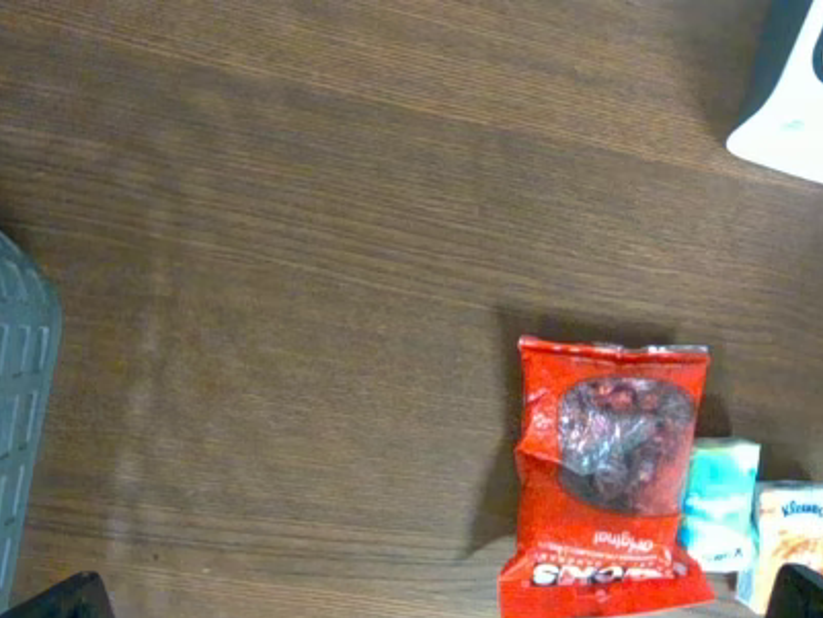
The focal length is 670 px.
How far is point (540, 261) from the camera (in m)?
0.394
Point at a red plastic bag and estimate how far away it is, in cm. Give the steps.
Pixel: (600, 565)
Opposite edges: (600, 346), (606, 614)
Size in pixels = sqrt((606 - 600)^2 + (614 - 346)^2) = 268 px
Physical size: about 15.0 cm
Depth = focal length * physical size / size in pixels = 670 * 15.0 / 268 = 37.5 cm
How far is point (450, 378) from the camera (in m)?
0.391
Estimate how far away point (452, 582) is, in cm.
39.6
